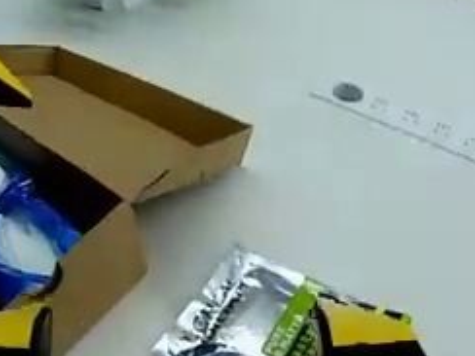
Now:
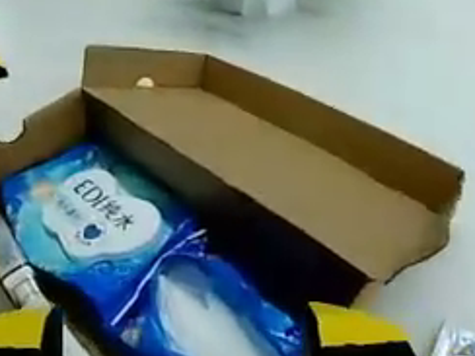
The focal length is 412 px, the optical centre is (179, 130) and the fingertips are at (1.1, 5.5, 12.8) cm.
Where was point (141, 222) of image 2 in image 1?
out of view
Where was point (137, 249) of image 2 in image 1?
out of view
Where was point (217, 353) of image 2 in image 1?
[28, 261]
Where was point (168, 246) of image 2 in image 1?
[4, 192]
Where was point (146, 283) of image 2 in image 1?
out of view
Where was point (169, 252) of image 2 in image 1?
[5, 197]
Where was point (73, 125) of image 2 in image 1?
out of view
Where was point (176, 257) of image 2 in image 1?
[11, 201]
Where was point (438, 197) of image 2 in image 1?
[207, 140]
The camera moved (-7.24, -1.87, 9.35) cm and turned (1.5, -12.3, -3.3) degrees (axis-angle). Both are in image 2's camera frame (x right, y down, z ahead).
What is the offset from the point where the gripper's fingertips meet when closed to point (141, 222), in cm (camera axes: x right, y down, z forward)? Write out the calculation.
In image 1: out of view, so can't triangulate
Estimated depth ≈ 29.3 cm
Right of the camera ≈ -2.8 cm
Down from the camera ≈ 6.7 cm
From the fingertips = (right, down, depth) - fingertips = (-2.8, 6.7, 29.3) - (1.1, 5.5, 12.8) = (-3.9, 1.2, 16.5) cm
Between the fingers? no
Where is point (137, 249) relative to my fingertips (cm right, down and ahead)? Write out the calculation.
In image 1: out of view, so can't triangulate
Estimated depth ≈ 27.3 cm
Right of the camera ≈ -2.9 cm
Down from the camera ≈ 8.2 cm
From the fingertips = (right, down, depth) - fingertips = (-2.9, 8.2, 27.3) - (1.1, 5.5, 12.8) = (-4.0, 2.7, 14.5) cm
Between the fingers? no
